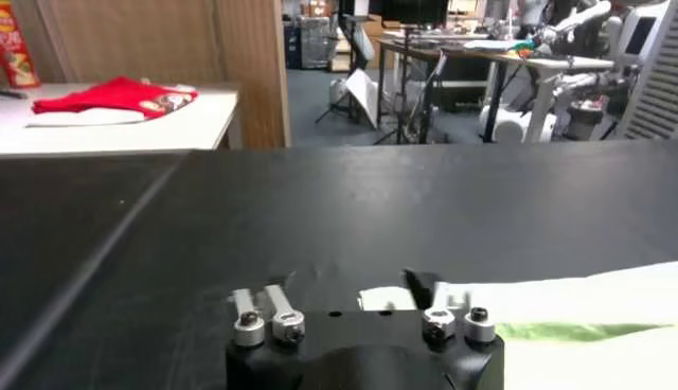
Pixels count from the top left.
Query: What's the straight distance from the point at (657, 204) over to the point at (522, 187)? Use cm.
Result: 15.2 centimeters.
Query: camera distance: the point at (355, 269) less than the point at (311, 156)?
Result: Yep.
Query: Measure the straight-line distance from the point at (355, 269) to the point at (163, 106). Use cm.
Result: 63.2 centimeters.
Query: For this image, determine the depth of the point at (657, 204). Use cm.
Result: 41.8 centimeters.
Query: depth of the point at (522, 187) relative to the point at (337, 273), how much more
Use cm.
Result: 15.1 centimeters.
